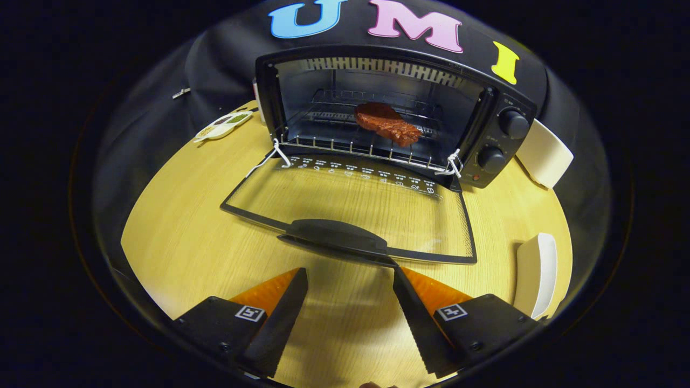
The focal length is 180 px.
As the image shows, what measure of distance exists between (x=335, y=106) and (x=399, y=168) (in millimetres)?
177

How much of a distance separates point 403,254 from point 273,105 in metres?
0.253

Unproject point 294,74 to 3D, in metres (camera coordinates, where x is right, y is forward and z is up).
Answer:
(-0.079, 0.174, 0.204)

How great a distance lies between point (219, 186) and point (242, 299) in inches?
8.66

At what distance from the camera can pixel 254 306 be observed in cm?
7.4

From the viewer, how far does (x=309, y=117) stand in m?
0.270

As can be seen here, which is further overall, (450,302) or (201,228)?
(201,228)

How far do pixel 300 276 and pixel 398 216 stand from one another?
0.407 feet

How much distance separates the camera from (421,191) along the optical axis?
0.221m

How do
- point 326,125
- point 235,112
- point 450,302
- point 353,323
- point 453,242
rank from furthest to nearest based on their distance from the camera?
1. point 235,112
2. point 326,125
3. point 453,242
4. point 353,323
5. point 450,302

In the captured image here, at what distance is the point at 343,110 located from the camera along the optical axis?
0.273 metres

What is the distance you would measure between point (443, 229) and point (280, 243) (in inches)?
7.03

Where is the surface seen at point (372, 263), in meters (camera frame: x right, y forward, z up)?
(0.020, 0.153, -0.065)

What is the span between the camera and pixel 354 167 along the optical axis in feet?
0.822

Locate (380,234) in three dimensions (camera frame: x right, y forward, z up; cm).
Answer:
(3.1, 17.6, -3.9)

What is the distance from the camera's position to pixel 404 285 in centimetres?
11.0

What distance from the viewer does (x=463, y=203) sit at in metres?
0.207

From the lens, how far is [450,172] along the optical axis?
0.653 ft

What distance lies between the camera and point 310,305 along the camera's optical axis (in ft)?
0.408

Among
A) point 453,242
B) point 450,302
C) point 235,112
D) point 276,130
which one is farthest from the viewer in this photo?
point 235,112

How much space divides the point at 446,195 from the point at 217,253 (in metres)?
0.302

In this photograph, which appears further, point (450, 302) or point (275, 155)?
point (275, 155)

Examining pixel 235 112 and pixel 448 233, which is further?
pixel 235 112
